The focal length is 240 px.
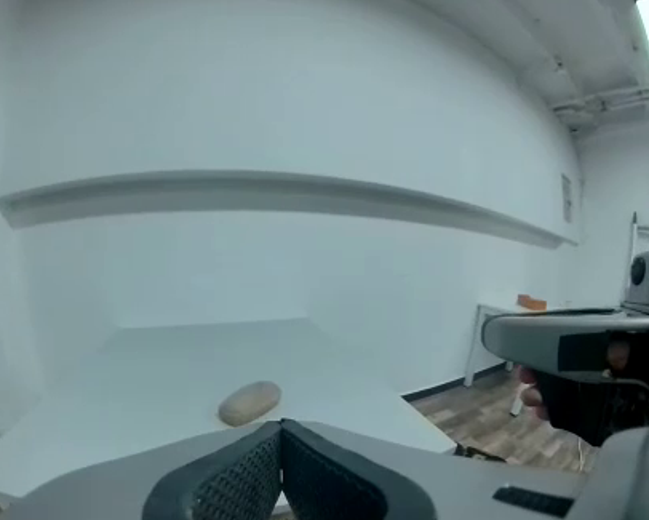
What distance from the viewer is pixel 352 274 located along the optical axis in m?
1.42

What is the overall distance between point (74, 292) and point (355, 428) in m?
1.41

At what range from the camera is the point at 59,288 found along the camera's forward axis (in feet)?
2.58

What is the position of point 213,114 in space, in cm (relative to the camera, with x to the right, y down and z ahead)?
(-45.9, -66.8, 94.8)

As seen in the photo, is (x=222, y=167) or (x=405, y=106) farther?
(x=405, y=106)

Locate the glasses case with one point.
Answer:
(250, 402)

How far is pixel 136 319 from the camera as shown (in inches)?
37.94

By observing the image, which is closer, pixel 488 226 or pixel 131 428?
pixel 131 428

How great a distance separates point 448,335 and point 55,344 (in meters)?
2.65

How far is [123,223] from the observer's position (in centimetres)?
92.6

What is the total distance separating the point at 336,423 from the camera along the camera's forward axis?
0.47 meters

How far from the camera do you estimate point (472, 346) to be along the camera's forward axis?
195.4 centimetres

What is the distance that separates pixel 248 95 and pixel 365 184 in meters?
0.72

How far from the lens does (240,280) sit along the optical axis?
1.17 m

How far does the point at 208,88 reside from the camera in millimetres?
933

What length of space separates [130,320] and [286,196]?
1.04 m

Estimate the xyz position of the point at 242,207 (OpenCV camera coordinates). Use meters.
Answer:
(-0.396, -0.270, 1.150)

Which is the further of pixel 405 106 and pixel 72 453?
pixel 405 106
